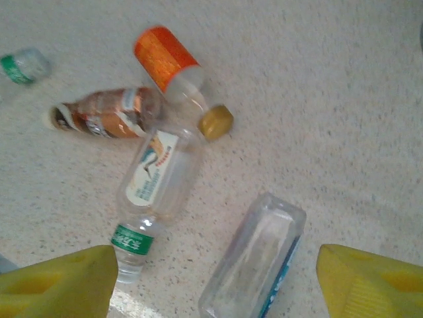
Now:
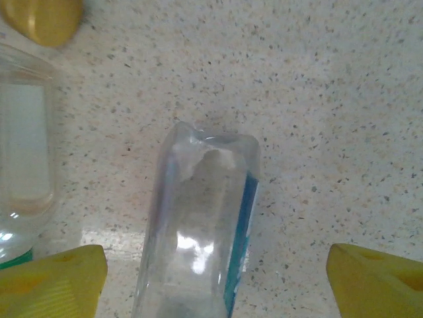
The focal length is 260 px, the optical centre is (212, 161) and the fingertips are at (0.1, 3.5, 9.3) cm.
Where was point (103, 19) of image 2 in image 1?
[237, 134]
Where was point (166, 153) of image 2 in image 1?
[249, 211]
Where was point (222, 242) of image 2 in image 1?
[265, 284]
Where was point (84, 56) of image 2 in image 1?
[220, 148]
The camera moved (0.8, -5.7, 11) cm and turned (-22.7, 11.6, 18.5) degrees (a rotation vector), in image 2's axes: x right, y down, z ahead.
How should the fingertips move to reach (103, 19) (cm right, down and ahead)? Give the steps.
Match in image 1: (237, 134)
Lens distortion: small
Without the rotation = (237, 134) rotated by (22.7, -11.6, -18.5) degrees = (154, 22)
Disparity in x = 154 - 103 = 51 px
Pixels from centre = 154 - 212 = -58 px
Depth = (focal length * move right - pixels from centre * move ahead) / disparity = (260 * 0.8 - (-58) * 11) / 51 = (208 - (-638)) / 51 = 846 / 51 = 16.6 cm
Right of the camera ≈ -7.1 cm
Down from the camera ≈ -9.2 cm
Offset = (right, down, depth) - fingertips = (-7.1, -9.2, 16.6) - (0.1, 3.5, 9.3) = (-7.2, -12.7, 7.3) cm
Between the fingers? no
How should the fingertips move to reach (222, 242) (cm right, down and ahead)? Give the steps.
Match in image 1: (265, 284)
Lens distortion: small
Without the rotation = (265, 284) rotated by (22.7, -11.6, -18.5) degrees = (226, 160)
Disparity in y = 160 - 242 = -82 px
Pixels from centre = 160 - 161 = -1 px
Depth = (focal length * move down - pixels from centre * move ahead) / disparity = (260 * (-5.7) - (-1) * 11) / (-82) = (-1482 - (-11)) / (-82) = -1471 / (-82) = 17.9 cm
Right of the camera = (x - centre x) * depth / focal length = (222 - 212) * 17.9 / 260 = 0.7 cm
Down from the camera = (y - centre y) * depth / focal length = (242 - 161) * 17.9 / 260 = 5.6 cm
Offset = (right, down, depth) - fingertips = (0.7, 5.6, 17.9) - (0.1, 3.5, 9.3) = (0.6, 2.1, 8.6) cm
Between the fingers? no
